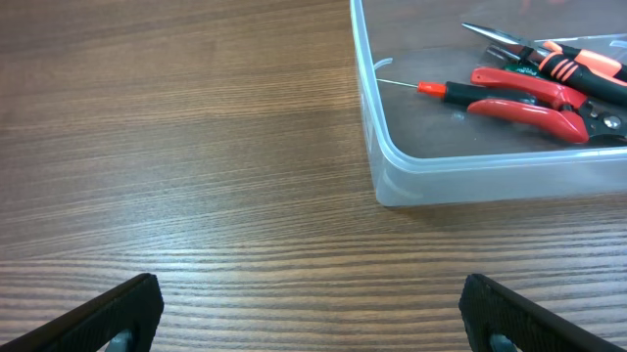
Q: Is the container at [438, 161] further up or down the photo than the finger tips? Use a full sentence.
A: In the photo, the container at [438, 161] appears further up.
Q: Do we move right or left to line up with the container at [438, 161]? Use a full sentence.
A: To center on the container at [438, 161], the arm must translate right.
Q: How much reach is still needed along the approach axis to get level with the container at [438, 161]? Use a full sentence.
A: Moving straight along its axis, the tool tip reaches the level of the container at [438, 161] after 8.3 centimeters.
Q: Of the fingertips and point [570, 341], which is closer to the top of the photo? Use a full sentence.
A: The fingertips are nearer the top of the photo than point [570, 341].
